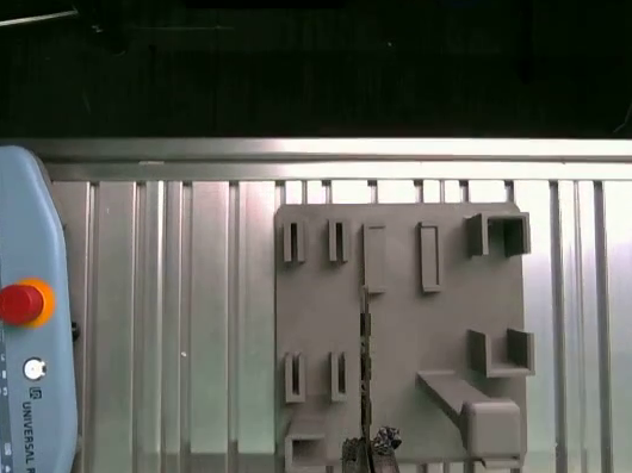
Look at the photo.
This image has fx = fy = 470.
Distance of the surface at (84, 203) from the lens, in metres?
0.408 metres

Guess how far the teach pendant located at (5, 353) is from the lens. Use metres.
0.362 metres

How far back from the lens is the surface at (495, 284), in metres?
0.389 metres

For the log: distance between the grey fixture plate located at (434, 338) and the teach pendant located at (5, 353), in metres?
0.336 metres

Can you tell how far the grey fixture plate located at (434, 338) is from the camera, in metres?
0.386 metres

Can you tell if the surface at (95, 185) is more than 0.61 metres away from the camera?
no

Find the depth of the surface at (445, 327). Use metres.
0.386 metres

